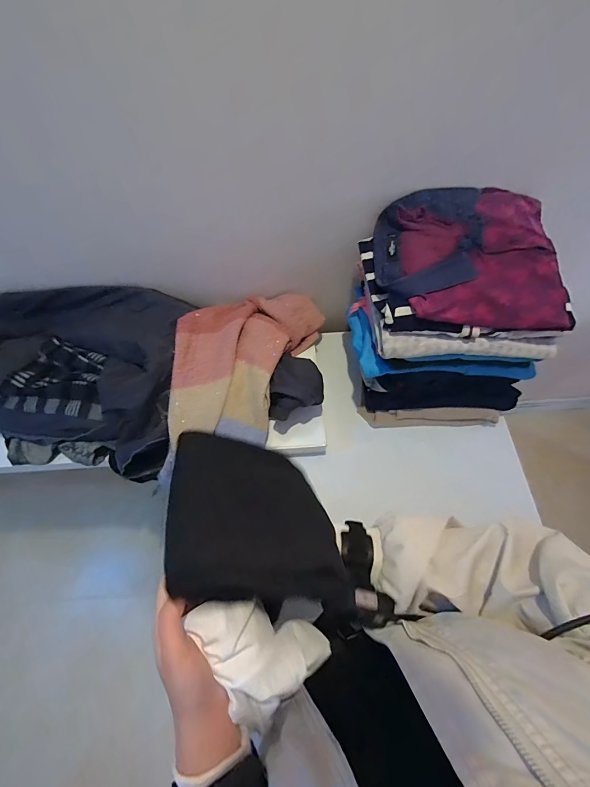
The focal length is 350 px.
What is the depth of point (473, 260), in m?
0.513
